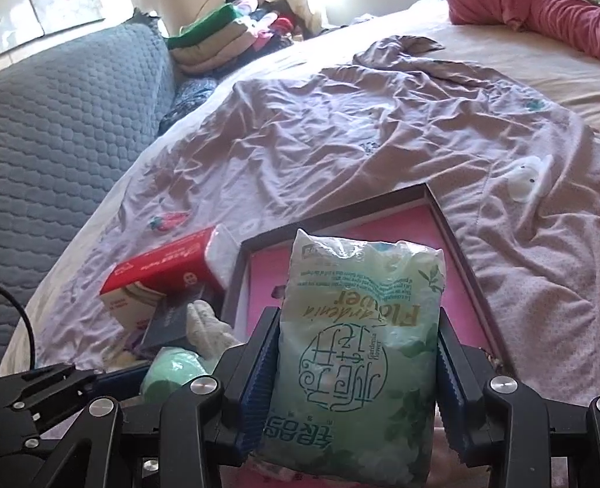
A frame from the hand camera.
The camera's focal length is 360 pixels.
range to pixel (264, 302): 38 cm
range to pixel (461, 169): 39 cm
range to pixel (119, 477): 6 cm
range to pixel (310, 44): 151 cm
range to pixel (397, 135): 47 cm
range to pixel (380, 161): 46 cm
